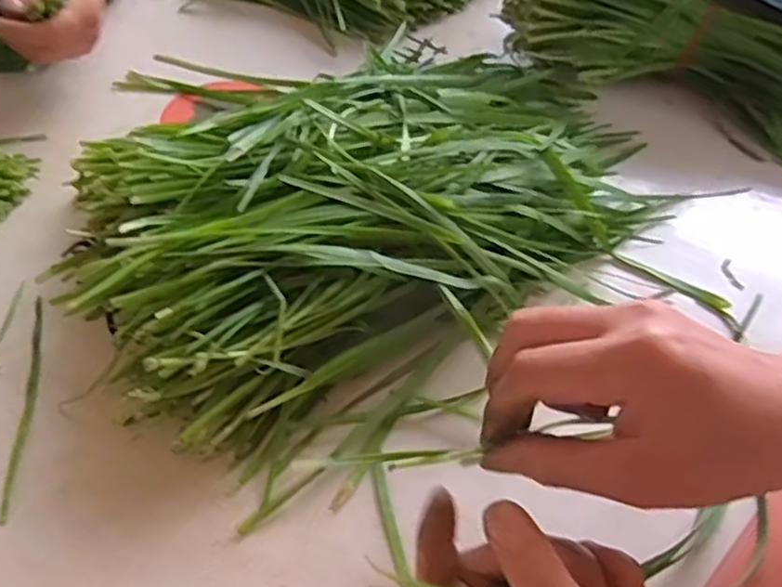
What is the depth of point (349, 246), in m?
0.395
